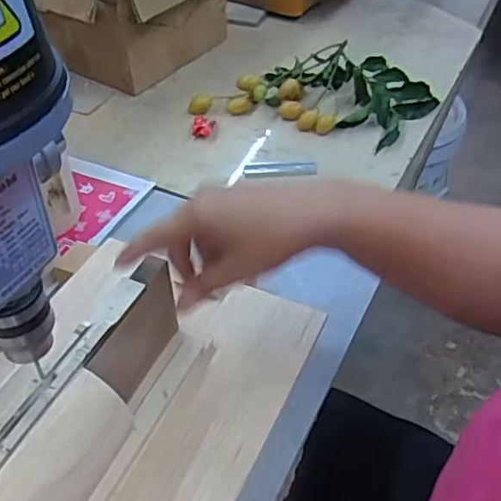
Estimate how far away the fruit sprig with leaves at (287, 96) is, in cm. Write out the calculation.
Opposite edges: (188, 112), (438, 101)
True span ~ 30.3 cm
Apparent span = sqrt((438 - 188)**2 + (112 - 101)**2) = 250 px
Focal length ~ 590 px
Distance from the camera = focal length * true span / apparent span = 590 * 30.3 / 250 = 71.5 cm
